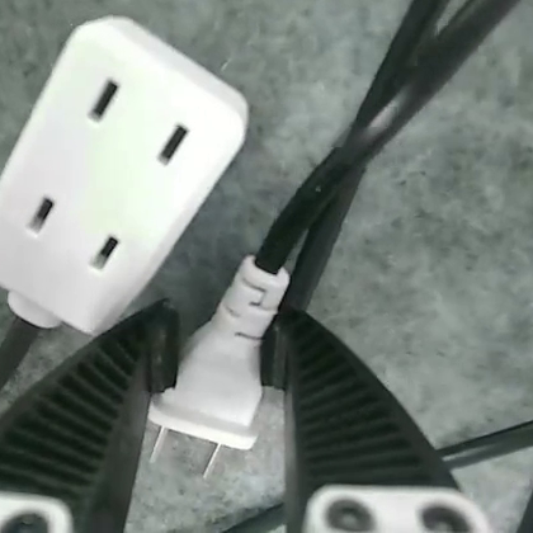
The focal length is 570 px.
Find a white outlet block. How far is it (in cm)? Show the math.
Pixel: (108, 171)
Endpoints: (19, 295), (180, 53)
Size in the image = √((180 - 19)² + (295 - 53)²) = 291 px
True size ≈ 4.9 cm
Depth = focal length × true size / size in the image = 570 × 4.9 / 291 = 9.6 cm
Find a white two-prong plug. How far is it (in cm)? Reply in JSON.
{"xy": [211, 383], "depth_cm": 11.3}
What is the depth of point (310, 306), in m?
0.12
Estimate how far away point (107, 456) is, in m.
0.08
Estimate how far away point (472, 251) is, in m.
0.11
